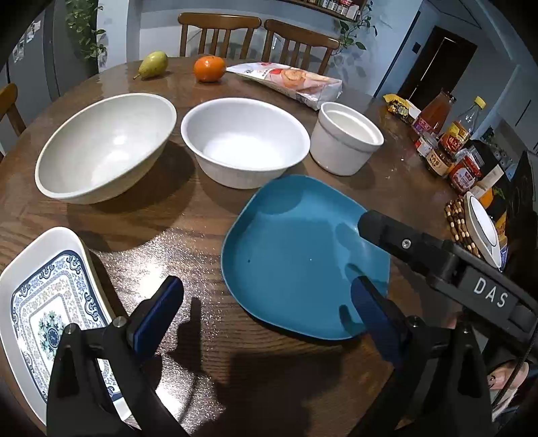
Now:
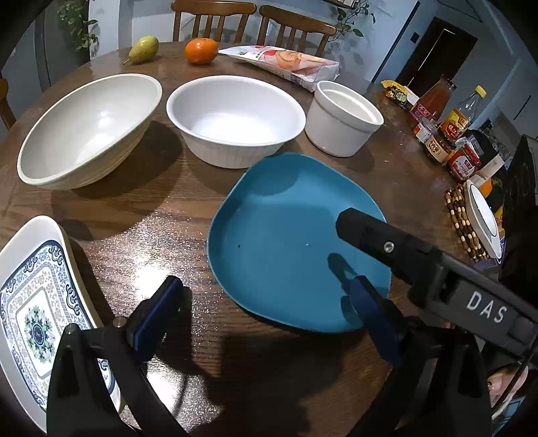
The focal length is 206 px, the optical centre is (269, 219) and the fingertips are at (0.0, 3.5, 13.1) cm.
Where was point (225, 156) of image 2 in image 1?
[236, 178]
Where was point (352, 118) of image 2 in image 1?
[353, 140]
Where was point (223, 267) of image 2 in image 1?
[236, 280]
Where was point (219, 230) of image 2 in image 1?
[232, 246]
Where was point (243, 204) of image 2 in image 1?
[254, 222]
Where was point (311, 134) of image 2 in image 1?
[315, 154]
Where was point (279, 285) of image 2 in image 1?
[286, 296]
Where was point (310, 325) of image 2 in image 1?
[314, 332]
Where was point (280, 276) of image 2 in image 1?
[287, 288]
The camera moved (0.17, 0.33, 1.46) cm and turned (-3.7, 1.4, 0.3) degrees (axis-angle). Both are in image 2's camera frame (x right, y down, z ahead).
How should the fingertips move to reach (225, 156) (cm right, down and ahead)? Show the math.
Match in image 1: (236, 178)
Lens distortion: small
Without the rotation = (236, 178) rotated by (3.7, -1.4, -0.3) degrees = (230, 164)
Disparity in y = 164 - 156 = 8 px, too small to triangulate
Depth ≈ 14.1 cm
Right of the camera ≈ -3.2 cm
Down from the camera ≈ -4.6 cm
From the fingertips = (right, down, depth) - fingertips = (-3.2, -4.6, 14.1) - (0.0, 3.5, 13.1) = (-3.2, -8.1, 1.0) cm
Between the fingers? no
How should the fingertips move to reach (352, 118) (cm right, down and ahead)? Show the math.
Match in image 1: (353, 140)
Lens distortion: too large to triangulate
Depth ≈ 16.6 cm
Right of the camera ≈ 7.8 cm
Down from the camera ≈ -9.5 cm
From the fingertips = (right, down, depth) - fingertips = (7.8, -9.5, 16.6) - (0.0, 3.5, 13.1) = (7.8, -13.0, 3.5) cm
Between the fingers? no
